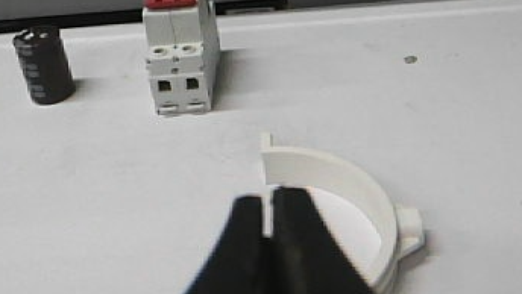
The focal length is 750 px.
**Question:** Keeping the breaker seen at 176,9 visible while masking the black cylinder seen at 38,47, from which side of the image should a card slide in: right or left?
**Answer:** Left

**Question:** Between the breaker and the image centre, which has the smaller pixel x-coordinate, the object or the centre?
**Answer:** The object

